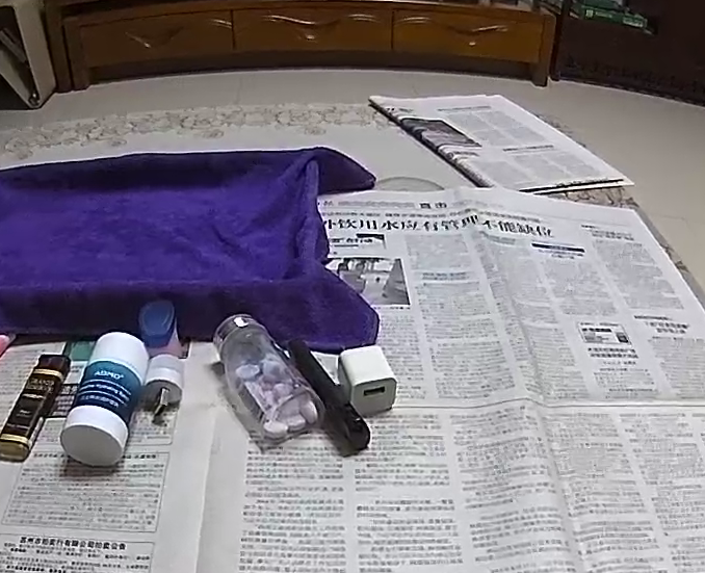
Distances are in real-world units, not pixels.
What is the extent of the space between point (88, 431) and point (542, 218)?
42.7cm

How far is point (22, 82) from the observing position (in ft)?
6.638

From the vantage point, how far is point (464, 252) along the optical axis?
20.06 inches

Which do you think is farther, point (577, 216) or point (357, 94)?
point (357, 94)

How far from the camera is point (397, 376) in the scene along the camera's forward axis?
391 millimetres

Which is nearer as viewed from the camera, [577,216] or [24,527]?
[24,527]

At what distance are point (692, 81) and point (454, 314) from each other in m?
2.616

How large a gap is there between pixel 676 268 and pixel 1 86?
238.5 centimetres

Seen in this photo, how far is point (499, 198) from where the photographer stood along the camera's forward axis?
1.925ft

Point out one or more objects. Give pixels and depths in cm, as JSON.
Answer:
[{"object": "purple towel", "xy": [111, 254], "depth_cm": 48.4}]

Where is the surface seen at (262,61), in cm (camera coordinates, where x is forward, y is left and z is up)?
(223.7, 30.6, 83.3)

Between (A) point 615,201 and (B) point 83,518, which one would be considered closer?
(B) point 83,518

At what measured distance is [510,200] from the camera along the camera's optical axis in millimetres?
585

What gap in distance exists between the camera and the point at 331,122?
730 millimetres

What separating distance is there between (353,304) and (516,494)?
0.532 ft

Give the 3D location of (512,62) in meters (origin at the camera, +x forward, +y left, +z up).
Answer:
(2.307, -0.611, 0.871)

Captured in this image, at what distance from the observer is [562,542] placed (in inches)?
11.69

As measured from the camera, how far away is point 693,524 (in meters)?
0.309
